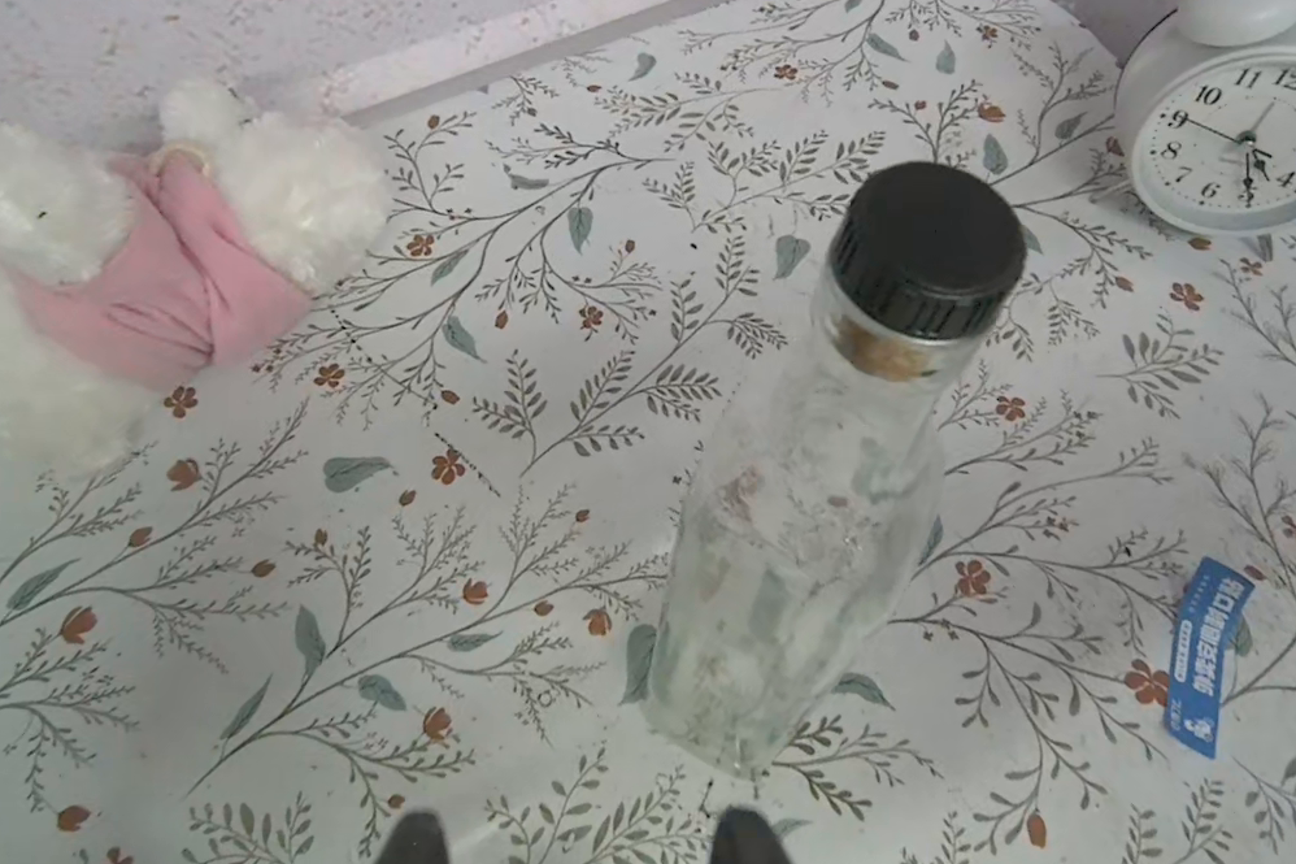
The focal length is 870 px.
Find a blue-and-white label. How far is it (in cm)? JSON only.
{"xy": [1220, 589], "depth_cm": 36.5}
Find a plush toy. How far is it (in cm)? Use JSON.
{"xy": [103, 276], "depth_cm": 33.2}
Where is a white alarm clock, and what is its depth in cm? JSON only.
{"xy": [1271, 69], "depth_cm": 40.9}
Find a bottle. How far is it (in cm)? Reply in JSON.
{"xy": [813, 496], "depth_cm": 19.0}
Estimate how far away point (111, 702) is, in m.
0.358
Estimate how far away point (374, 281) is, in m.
0.466
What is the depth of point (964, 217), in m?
0.144
